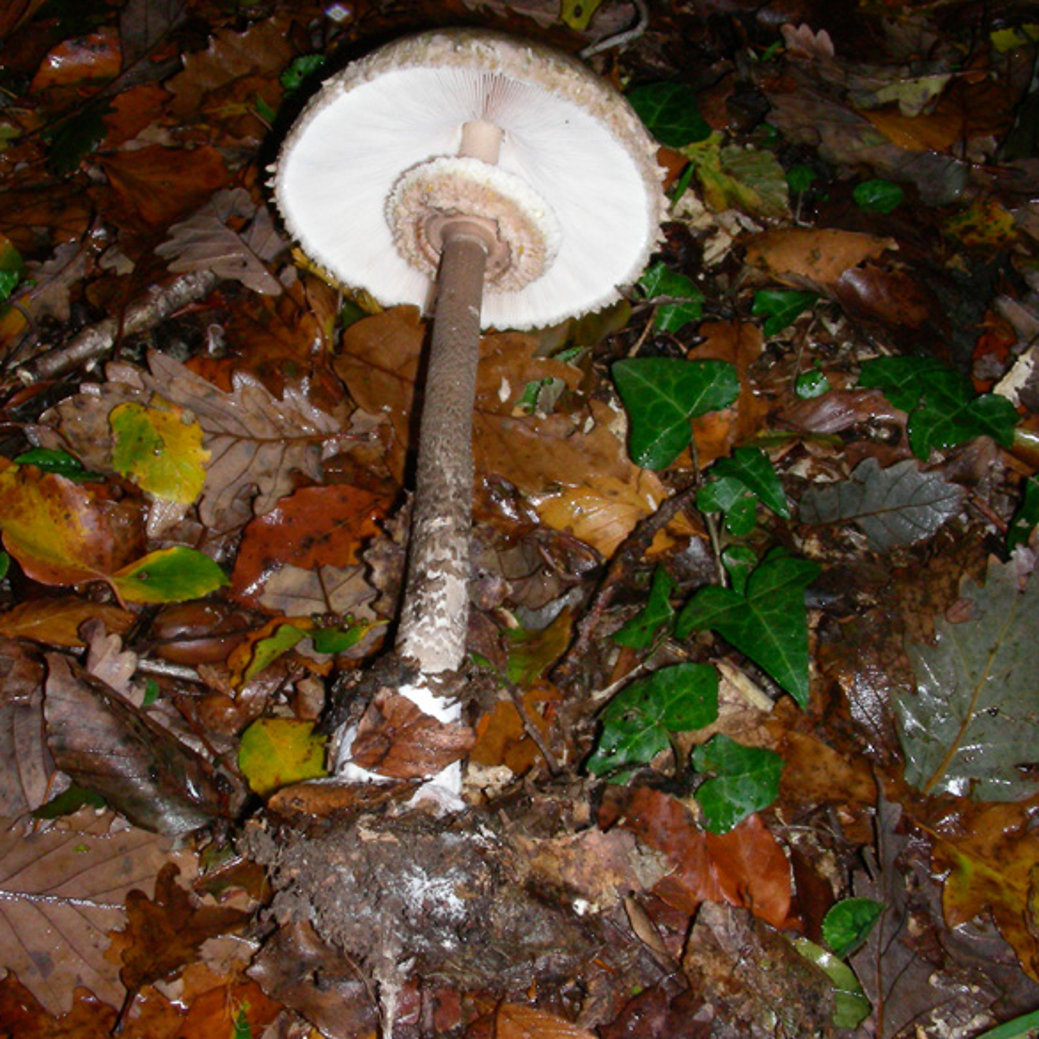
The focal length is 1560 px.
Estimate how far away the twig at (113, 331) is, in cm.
66.8
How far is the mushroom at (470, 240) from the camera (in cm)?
57.3
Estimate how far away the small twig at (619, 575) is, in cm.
55.8
